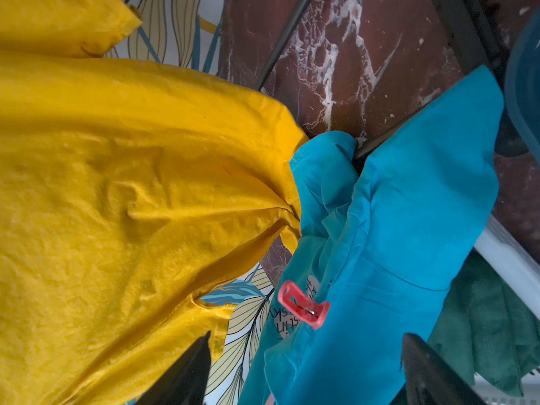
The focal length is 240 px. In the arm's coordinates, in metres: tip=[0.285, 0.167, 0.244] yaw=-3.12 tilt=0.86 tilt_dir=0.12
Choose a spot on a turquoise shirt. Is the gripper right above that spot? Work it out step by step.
Turquoise shirt: pixel (414, 207)
Going straight down, the gripper lands at: (446, 224)
Error right in the picture ≈ -0.022 m
Error up in the picture ≈ 0.005 m
Picture right, in the arm's axes = (cos(yaw), sin(yaw)) = (cos(-3.12), sin(-3.12)) = (-1.000, -0.022)
Picture up, in the arm's axes = (-sin(yaw), cos(yaw)) = (0.022, -1.000)
Move = error right * picture right + error up * picture up = -0.022 * (-1.000, -0.022) + 0.005 * (0.022, -1.000) = (0.022, -0.005) m
Target = tip + move = (0.285, 0.167) + (0.022, -0.005) = (0.307, 0.162) m
Distance to move = sqrt(0.022^2 + (-0.005)^2) = 0.023 m
Lined up (within 0.02 m)? 0.023 >= 0.02, so no
